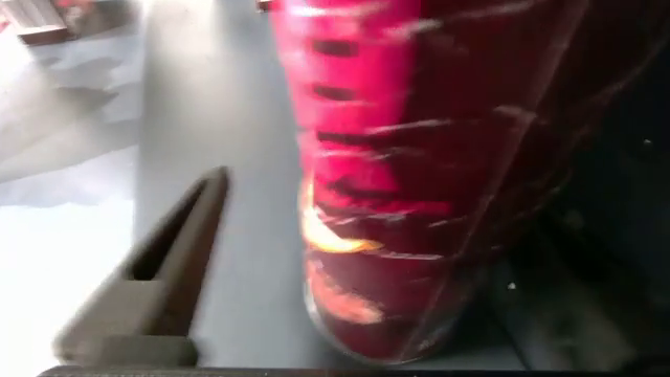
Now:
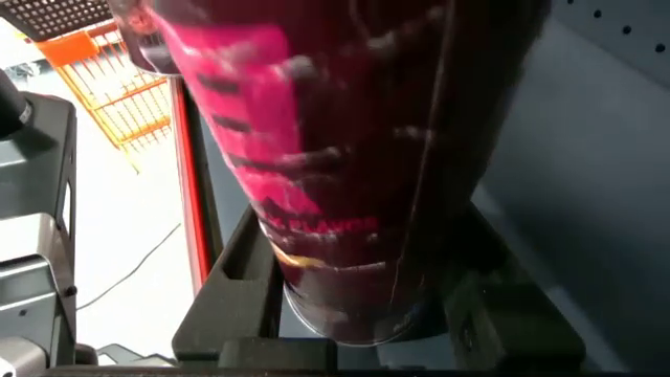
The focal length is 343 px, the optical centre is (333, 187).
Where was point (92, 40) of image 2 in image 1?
out of view
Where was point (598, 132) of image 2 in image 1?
hidden
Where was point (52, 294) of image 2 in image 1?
out of view
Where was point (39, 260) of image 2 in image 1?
out of view
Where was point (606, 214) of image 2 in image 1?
out of view
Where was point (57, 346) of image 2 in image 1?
out of view
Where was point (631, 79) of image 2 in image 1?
hidden
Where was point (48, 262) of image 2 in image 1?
out of view
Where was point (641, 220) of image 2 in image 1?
out of view
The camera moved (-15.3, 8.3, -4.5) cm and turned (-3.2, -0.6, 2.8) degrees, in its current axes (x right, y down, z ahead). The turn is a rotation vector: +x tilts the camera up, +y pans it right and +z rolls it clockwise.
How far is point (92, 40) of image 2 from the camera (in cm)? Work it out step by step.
In image 1: out of view, so can't triangulate
Depth ≈ 62.3 cm
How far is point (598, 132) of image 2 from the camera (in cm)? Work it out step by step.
In image 1: hidden, so can't triangulate
Depth ≈ 21.4 cm
